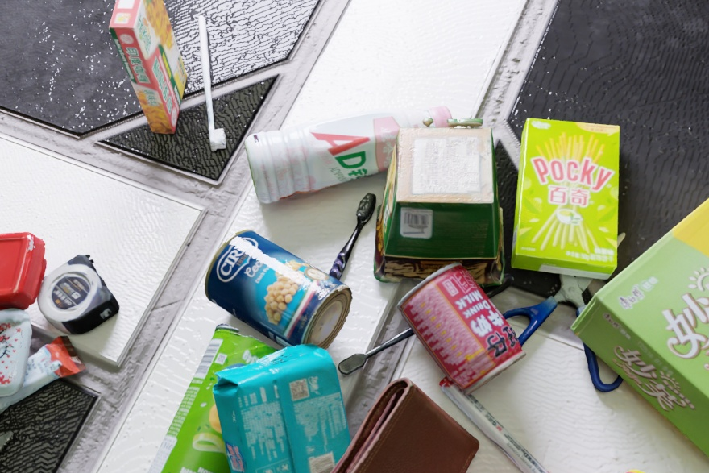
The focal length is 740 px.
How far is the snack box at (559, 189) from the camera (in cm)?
67.6
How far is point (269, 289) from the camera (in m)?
0.61
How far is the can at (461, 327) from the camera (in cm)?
61.2
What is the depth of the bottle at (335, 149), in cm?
71.1
